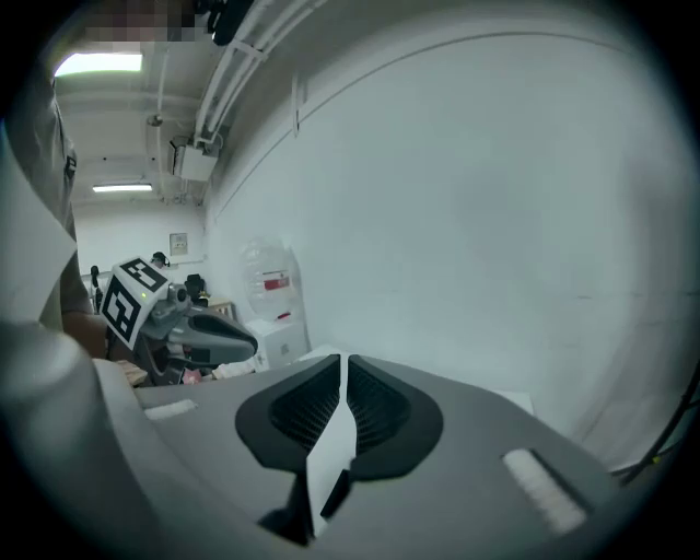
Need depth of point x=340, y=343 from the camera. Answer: About 0.833 meters
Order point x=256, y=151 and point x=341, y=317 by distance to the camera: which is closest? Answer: Point x=341, y=317
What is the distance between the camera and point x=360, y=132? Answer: About 0.603 meters
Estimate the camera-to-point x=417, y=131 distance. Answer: About 0.465 meters
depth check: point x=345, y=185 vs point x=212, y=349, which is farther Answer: Point x=345, y=185
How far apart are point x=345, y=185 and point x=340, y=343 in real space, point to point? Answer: About 0.781 meters
